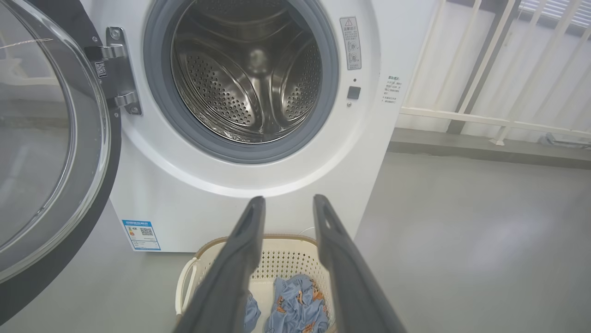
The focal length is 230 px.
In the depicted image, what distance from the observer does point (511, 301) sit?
562 mm

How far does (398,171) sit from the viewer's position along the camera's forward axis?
42.83 inches

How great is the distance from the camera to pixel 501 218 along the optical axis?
0.845 meters

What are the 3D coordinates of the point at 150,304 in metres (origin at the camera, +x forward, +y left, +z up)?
(0.485, 0.311, -0.313)

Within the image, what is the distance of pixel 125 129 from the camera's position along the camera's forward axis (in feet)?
1.302

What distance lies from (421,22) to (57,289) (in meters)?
0.894

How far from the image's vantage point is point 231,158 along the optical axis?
0.462 meters

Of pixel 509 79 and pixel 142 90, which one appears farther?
pixel 509 79

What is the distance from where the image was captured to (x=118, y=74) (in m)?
0.334

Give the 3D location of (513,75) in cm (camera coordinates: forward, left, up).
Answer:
(116.6, -118.0, 45.5)

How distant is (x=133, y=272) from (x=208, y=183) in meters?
0.306

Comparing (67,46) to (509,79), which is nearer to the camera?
(67,46)

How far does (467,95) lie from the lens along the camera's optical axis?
1.257m

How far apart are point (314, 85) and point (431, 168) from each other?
1002 mm

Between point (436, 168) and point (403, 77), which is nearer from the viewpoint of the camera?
point (403, 77)

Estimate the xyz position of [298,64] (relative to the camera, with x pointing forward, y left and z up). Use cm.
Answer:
(39.4, -0.9, 16.5)

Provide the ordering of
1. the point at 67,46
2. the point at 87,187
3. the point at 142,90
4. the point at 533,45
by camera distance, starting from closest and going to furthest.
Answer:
the point at 67,46, the point at 87,187, the point at 142,90, the point at 533,45

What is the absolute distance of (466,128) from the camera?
4.615ft

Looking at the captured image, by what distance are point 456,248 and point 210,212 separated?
74.1 cm

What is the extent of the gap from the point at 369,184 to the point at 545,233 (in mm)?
843

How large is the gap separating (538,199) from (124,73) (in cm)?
153.2

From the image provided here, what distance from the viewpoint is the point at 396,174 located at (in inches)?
41.85

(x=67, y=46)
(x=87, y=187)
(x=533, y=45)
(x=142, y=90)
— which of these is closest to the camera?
(x=67, y=46)
